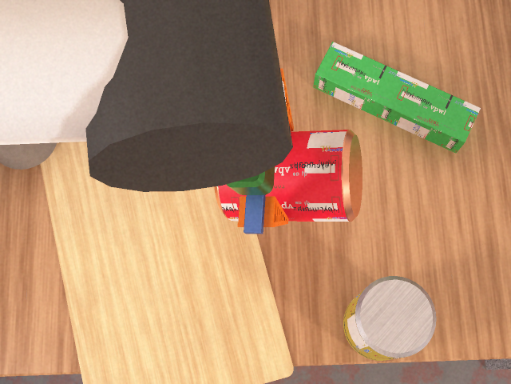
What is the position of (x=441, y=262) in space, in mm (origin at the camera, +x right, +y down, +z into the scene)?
(203, 77, 743)

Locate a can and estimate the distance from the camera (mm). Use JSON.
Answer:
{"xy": [390, 319], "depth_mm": 620}

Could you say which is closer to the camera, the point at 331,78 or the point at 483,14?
the point at 331,78

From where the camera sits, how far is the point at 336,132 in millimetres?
539

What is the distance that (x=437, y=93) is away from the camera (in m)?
0.75

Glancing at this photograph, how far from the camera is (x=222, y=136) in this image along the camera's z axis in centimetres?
31.2

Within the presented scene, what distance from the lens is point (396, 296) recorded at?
2.051ft

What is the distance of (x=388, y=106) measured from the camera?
75.1 cm

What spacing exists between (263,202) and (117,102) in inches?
7.36

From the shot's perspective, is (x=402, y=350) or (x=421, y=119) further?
(x=421, y=119)

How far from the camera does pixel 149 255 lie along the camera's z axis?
2.453 ft

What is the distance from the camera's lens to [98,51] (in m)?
0.30

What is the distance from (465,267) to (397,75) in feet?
0.73

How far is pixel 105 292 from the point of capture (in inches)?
29.05

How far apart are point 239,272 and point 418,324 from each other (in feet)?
0.69

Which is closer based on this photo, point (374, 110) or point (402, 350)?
point (402, 350)

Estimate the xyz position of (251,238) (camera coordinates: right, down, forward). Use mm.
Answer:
(-5, 51, 751)

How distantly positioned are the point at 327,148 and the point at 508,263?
0.33 meters
